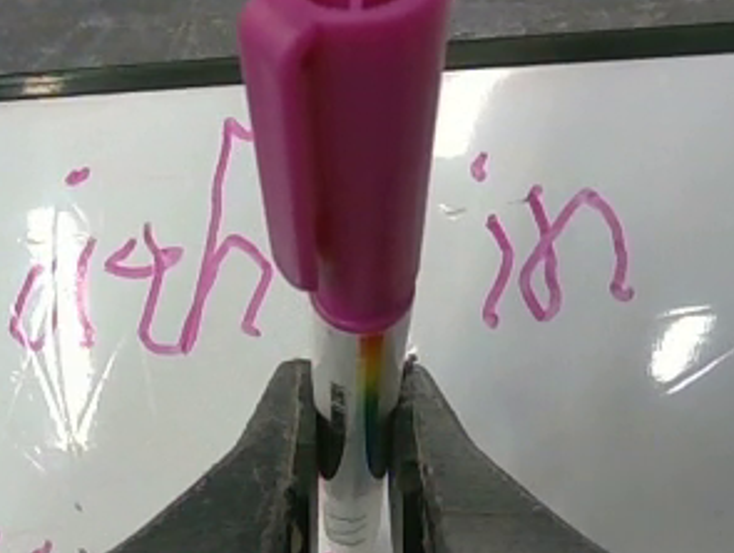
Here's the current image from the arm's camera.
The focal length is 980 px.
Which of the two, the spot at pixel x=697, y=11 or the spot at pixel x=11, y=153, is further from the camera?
spot at pixel x=697, y=11

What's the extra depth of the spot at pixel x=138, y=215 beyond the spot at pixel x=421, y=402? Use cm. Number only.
8.3

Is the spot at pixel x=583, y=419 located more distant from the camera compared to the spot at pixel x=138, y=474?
nope

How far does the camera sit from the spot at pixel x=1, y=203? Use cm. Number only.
21.9

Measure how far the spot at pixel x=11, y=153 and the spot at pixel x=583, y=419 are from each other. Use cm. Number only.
13.7

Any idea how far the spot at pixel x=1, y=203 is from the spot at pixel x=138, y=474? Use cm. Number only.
6.8

